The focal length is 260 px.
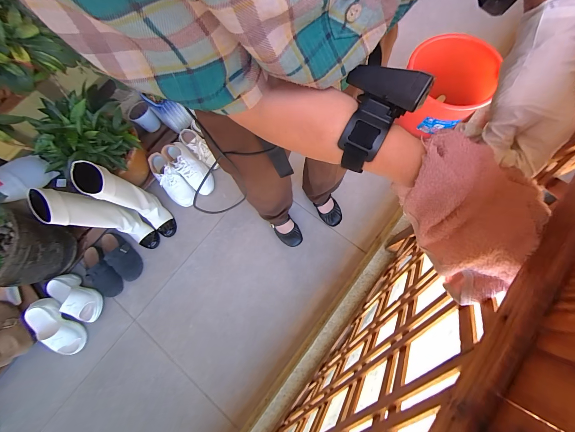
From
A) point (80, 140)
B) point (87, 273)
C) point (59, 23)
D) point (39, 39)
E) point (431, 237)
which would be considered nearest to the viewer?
point (59, 23)

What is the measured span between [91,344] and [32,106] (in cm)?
88.4

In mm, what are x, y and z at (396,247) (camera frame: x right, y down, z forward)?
(337, 98, 801)

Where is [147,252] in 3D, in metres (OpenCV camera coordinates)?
(-0.612, 0.159, 1.129)

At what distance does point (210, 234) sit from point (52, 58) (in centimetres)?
74.6

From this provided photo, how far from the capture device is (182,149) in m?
1.109

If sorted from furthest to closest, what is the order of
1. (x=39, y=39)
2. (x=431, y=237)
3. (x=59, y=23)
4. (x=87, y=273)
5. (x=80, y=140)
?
(x=87, y=273) → (x=80, y=140) → (x=39, y=39) → (x=431, y=237) → (x=59, y=23)

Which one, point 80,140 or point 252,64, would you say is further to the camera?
point 80,140

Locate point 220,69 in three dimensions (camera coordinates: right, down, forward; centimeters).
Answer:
(-5.0, -10.8, 19.1)

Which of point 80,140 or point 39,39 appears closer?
point 39,39

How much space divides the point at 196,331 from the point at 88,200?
0.633 meters

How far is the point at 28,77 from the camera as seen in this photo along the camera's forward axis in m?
0.730

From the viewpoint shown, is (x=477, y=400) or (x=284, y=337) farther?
(x=284, y=337)

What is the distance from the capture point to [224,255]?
112.3 cm

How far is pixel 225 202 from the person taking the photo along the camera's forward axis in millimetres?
1166

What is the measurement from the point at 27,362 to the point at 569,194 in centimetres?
156.4

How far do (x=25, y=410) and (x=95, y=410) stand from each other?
0.255 meters

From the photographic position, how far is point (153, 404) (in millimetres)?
934

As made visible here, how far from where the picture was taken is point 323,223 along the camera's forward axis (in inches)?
43.20

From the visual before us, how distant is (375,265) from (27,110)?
1.229m

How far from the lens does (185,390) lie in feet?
3.207

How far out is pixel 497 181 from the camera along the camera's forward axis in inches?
8.11

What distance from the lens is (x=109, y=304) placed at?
1.066 meters
